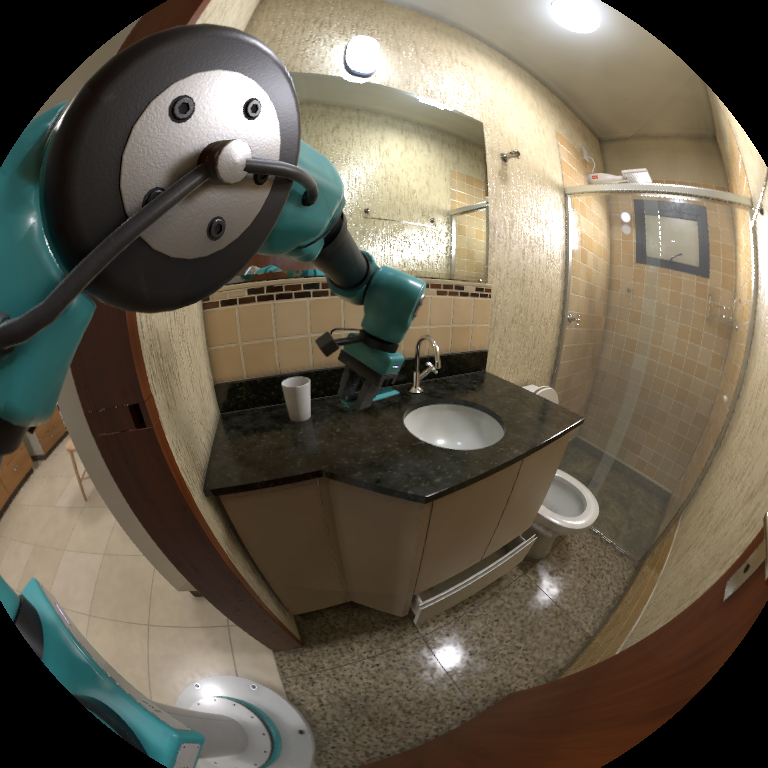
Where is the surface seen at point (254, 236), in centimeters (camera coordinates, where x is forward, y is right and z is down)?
(9.1, -5.5, -6.3)

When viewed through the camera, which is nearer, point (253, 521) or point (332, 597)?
point (253, 521)

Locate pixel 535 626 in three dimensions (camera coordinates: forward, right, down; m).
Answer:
(0.666, 0.654, 1.047)

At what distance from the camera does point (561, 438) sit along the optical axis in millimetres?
667

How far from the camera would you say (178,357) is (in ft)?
1.295

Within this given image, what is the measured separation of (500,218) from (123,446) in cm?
130.0

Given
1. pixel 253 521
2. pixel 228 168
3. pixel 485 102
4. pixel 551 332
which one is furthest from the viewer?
pixel 551 332

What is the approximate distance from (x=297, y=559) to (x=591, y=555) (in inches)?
59.11

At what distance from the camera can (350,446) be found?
56.5 centimetres

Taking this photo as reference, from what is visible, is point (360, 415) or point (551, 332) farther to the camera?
point (551, 332)

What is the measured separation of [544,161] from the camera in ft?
2.788

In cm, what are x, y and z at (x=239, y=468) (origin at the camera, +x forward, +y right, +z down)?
(46.8, -29.5, 17.2)

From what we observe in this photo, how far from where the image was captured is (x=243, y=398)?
2.279 feet

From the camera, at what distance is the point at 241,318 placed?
24.94 inches

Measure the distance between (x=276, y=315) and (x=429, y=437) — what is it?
0.574 meters

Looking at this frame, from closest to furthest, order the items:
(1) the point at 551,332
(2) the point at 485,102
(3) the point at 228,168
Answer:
(3) the point at 228,168 < (2) the point at 485,102 < (1) the point at 551,332

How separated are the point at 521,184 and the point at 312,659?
7.133 ft

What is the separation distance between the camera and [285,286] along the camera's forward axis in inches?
25.83

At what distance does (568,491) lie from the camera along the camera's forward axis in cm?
104.6

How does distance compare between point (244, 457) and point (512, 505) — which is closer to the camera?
point (244, 457)

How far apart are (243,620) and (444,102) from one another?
1.858 m

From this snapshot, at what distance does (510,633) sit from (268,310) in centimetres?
150.5

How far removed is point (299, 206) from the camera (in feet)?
0.393
